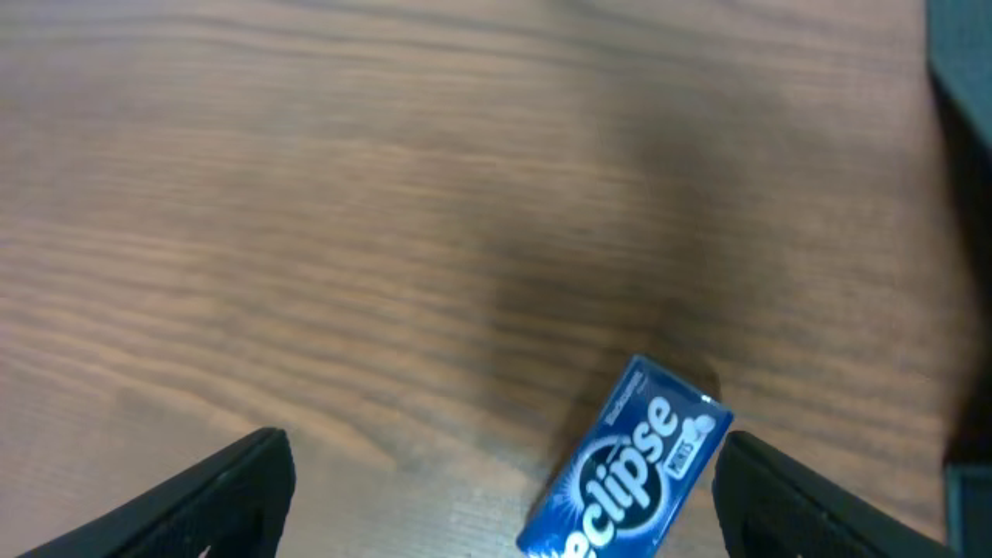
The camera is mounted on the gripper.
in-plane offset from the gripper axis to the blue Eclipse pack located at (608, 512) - Right: 4 cm, down: 6 cm.
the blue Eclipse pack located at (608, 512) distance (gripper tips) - 8 cm.
